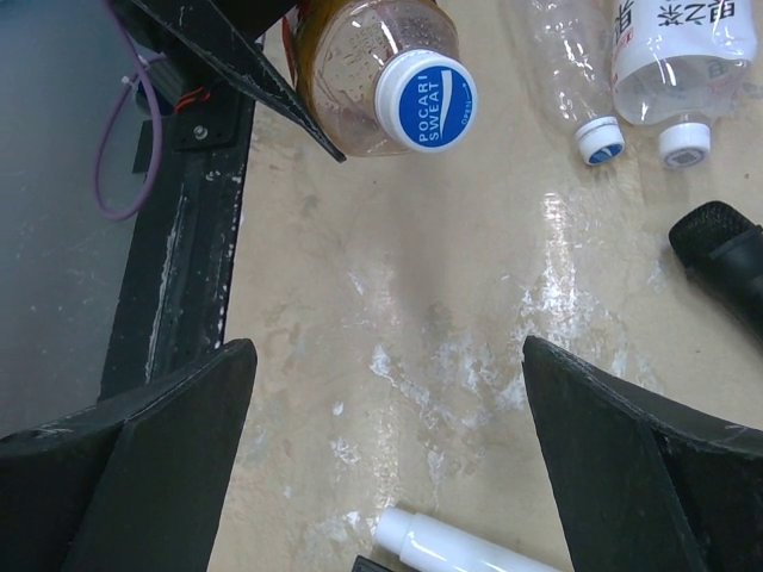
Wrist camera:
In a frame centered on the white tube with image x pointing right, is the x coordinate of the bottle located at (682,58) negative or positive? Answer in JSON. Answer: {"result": "positive"}
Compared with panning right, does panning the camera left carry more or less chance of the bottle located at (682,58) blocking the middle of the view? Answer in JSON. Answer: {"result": "less"}
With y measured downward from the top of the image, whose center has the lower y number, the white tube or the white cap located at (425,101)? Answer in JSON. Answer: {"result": "the white cap"}
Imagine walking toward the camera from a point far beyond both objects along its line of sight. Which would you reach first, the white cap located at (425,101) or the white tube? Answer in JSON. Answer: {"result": "the white tube"}
